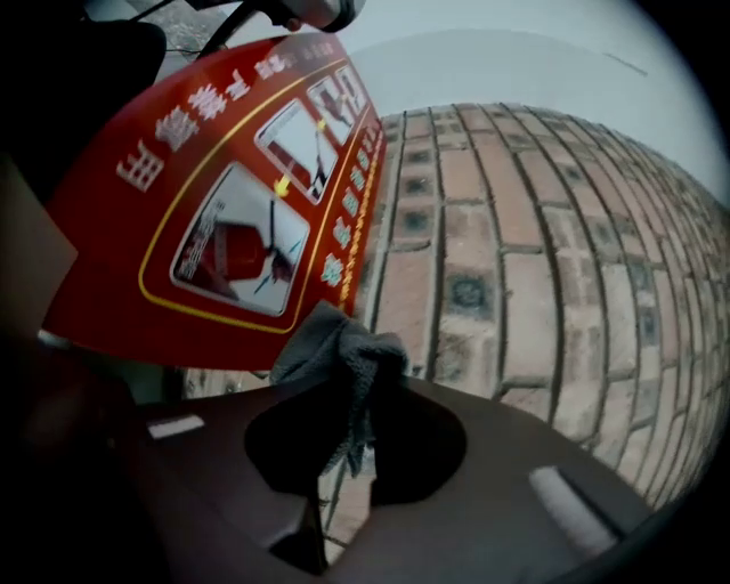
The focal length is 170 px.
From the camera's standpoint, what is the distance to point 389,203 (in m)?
0.219

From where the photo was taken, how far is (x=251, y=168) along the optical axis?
0.234ft

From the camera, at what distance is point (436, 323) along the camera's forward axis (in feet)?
0.486

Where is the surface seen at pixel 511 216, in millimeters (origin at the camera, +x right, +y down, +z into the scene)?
(164, -77, 149)

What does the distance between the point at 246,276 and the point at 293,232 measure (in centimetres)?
4.1

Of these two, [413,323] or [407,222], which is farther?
[407,222]

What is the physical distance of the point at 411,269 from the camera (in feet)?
0.576

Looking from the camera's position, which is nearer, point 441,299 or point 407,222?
point 441,299

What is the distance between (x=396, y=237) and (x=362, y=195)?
0.202ft

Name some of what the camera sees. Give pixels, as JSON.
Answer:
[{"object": "bunched grey cloth", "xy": [339, 347]}]

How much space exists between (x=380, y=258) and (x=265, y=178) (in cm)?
14.0

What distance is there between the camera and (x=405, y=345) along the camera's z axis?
152 mm

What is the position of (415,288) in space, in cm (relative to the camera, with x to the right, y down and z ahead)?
(5.2, 0.2, 16.7)

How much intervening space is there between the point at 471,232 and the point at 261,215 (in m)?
0.189

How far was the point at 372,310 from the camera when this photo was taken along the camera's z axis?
0.176m

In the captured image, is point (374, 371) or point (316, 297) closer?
point (374, 371)

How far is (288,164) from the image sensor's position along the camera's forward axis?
0.301 feet

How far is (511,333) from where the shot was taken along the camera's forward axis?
11.9 centimetres
